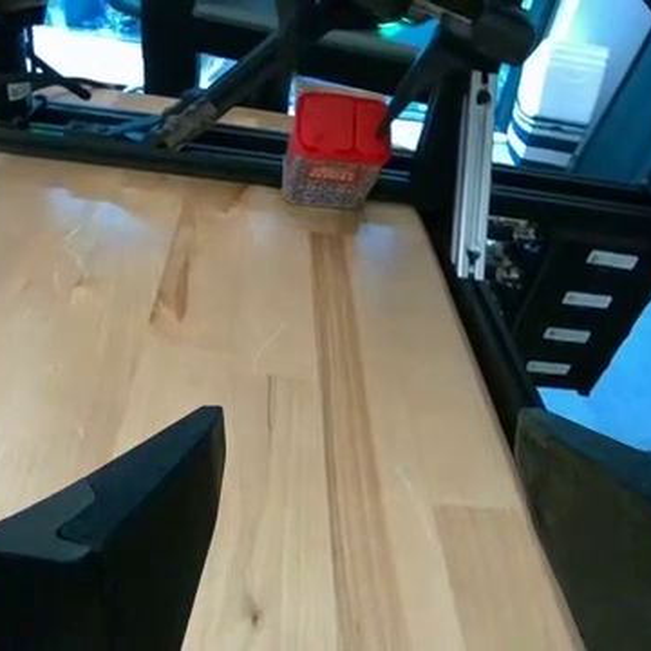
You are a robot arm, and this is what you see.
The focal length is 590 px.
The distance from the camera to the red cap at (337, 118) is 0.412 m.
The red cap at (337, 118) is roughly 0.057 m across.
